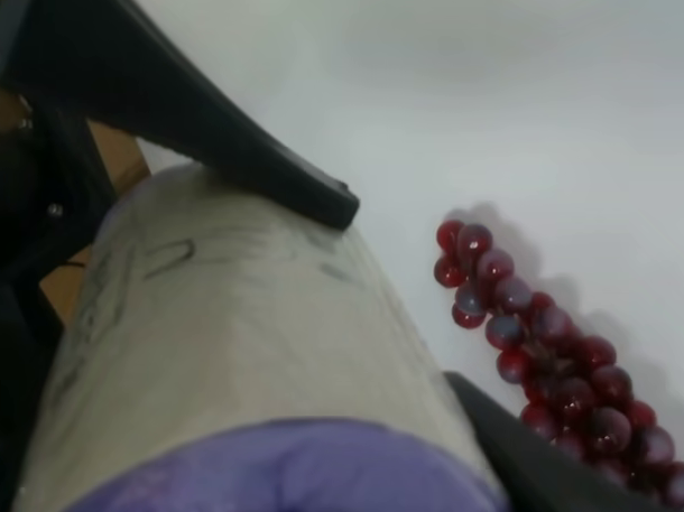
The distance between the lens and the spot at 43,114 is 39.5 cm.
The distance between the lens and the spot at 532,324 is 30.1 cm.
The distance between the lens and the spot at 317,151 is 39.1 cm.
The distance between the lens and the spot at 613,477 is 26.7 cm.
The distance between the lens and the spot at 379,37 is 37.4 cm.
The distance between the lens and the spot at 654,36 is 30.6 cm.
